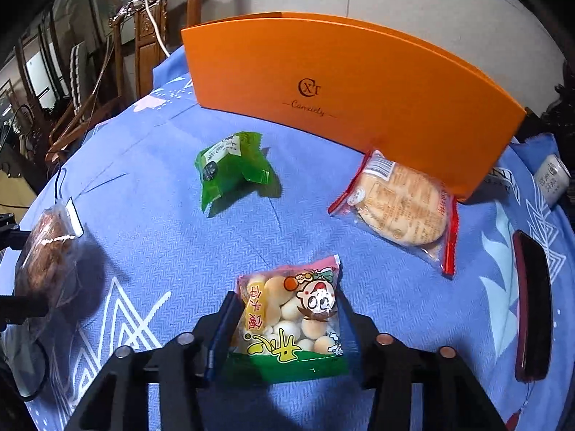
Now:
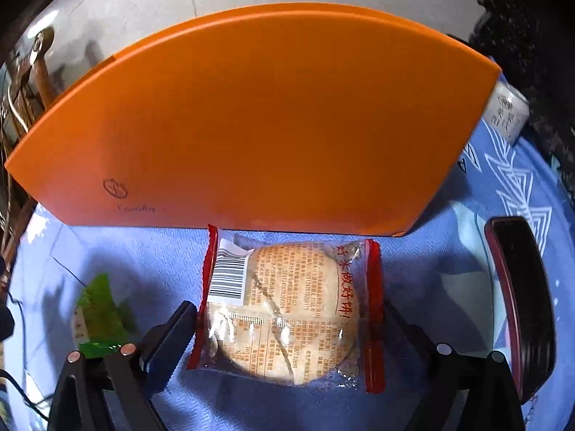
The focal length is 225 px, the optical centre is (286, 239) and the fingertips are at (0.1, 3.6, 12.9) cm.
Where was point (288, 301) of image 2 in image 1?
[412, 192]
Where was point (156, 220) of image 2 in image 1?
[312, 125]
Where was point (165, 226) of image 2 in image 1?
[315, 134]
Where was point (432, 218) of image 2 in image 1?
[482, 203]
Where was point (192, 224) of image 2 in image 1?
[342, 140]
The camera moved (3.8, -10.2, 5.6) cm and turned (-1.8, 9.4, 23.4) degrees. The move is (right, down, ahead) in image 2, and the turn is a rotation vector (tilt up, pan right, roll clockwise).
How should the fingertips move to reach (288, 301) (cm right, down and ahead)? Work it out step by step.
Match in image 1: (412, 192)
Lens distortion: too large to triangulate
Depth by eye ≈ 10.4 cm
Right of the camera = (x − centre x) × depth / focal length = (288 − 286) × 10.4 / 225 = 0.1 cm
Down from the camera = (y − centre y) × depth / focal length = (301 − 239) × 10.4 / 225 = 2.9 cm
Offset = (right, down, depth) − fingertips = (0.1, 2.9, 10.4) − (0.1, 3.6, 12.9) = (0.0, -0.7, -2.5) cm
If I closed now, would that point be between the fingertips? maybe
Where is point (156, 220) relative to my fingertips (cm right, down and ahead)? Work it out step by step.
Match in image 1: (312, 125)
Lens distortion: too large to triangulate
Depth by eye ≈ 13.8 cm
Right of the camera ≈ -9.1 cm
Down from the camera ≈ -1.3 cm
Offset = (right, down, depth) − fingertips = (-9.1, -1.3, 13.8) − (0.1, 3.6, 12.9) = (-9.2, -4.9, 0.9) cm
If I closed now, would that point be between the fingertips? no
